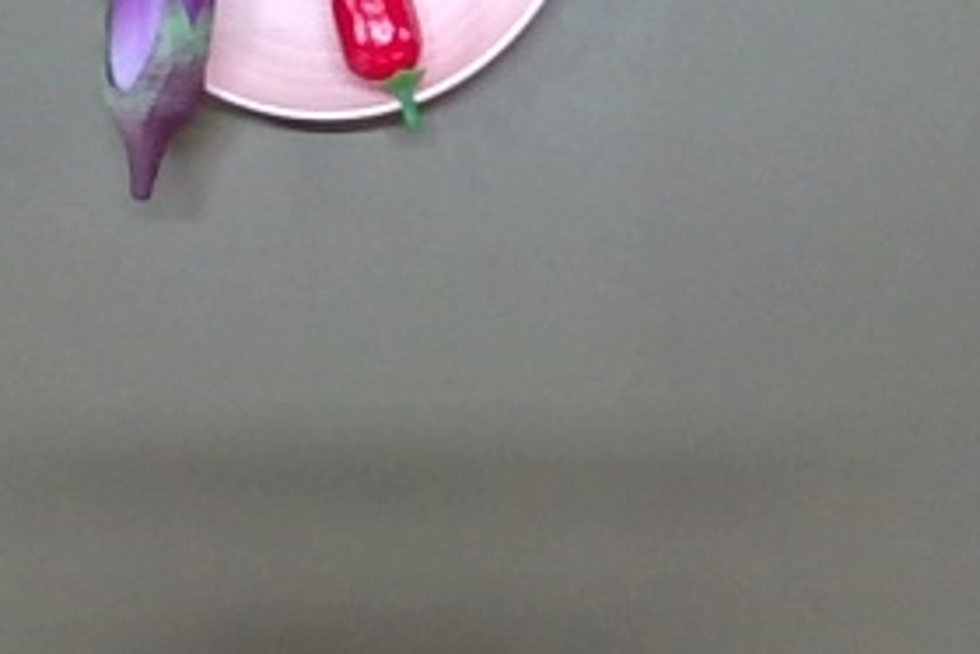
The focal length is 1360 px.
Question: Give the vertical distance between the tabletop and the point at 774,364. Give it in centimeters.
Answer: Its height is 0.0 centimetres.

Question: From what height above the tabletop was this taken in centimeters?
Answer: The camera is at 55.2 centimetres.

